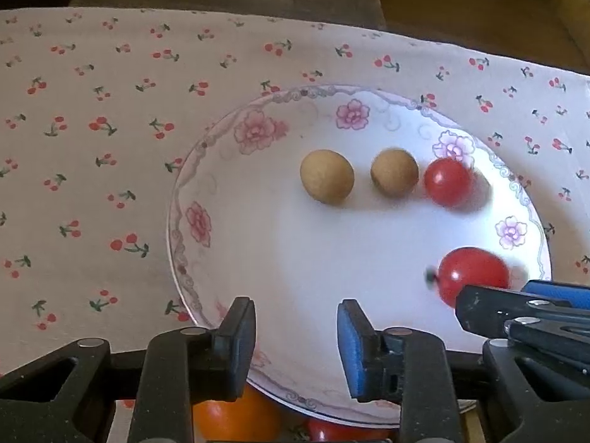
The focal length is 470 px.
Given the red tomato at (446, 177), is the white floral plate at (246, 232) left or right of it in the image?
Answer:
Left
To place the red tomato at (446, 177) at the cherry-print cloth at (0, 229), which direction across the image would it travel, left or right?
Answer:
Left
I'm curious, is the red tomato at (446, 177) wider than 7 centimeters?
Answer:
No
